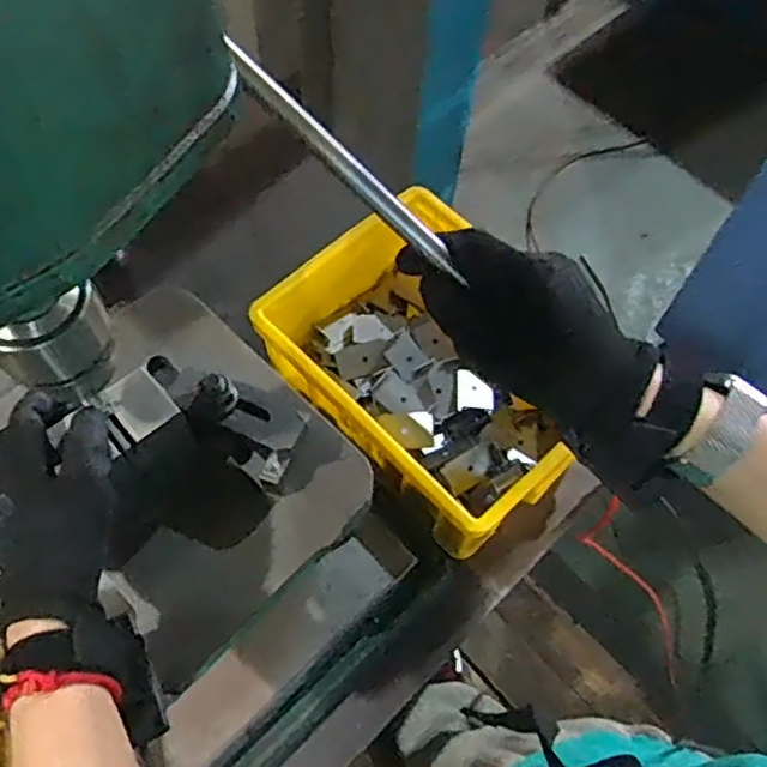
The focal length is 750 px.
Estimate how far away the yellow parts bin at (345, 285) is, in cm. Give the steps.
Endpoints: (333, 242), (532, 505)
True size ≈ 36.3 cm
Size in the image = √((532 − 333)² + (505 − 242)²) = 330 px
Depth = focal length × true size ÷ size in the image = 750 × 36.3 ÷ 330 = 82.5 cm
